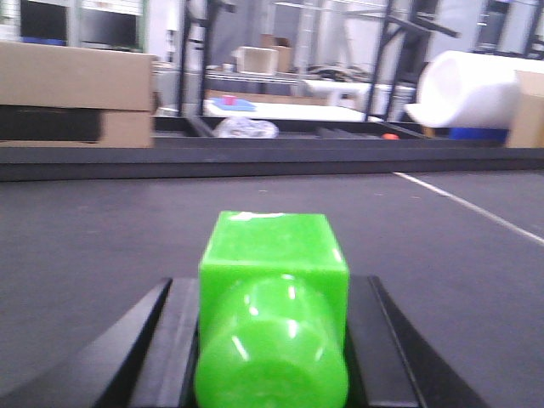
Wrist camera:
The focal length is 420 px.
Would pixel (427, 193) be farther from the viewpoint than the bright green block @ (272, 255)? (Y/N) Y
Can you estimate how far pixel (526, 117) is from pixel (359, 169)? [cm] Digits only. 91.8
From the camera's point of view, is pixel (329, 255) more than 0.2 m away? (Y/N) N
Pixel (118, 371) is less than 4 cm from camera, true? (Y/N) N
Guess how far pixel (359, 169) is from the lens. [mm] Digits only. 1173
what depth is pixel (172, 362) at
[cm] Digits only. 9.3
